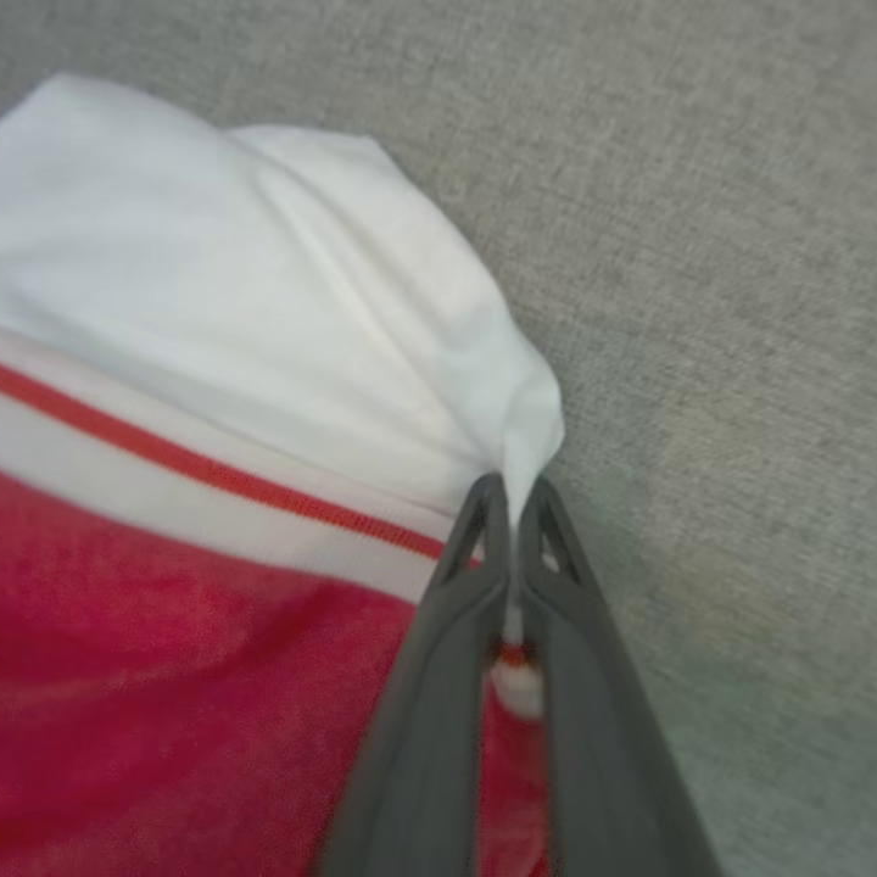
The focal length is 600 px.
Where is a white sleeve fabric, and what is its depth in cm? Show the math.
Position in the image: (222, 317)
Edge pixels: (175, 406), (297, 128)
Size in pixels = sqrt((297 - 175)^2 + (406 - 128)^2) = 304 px
Actual size ≈ 5.4 cm
Distance from the camera = focal length * actual size / size in pixels = 600 * 5.4 / 304 = 10.7 cm
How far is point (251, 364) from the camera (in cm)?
10.4
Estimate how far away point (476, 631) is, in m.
0.070
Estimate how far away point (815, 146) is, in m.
0.098
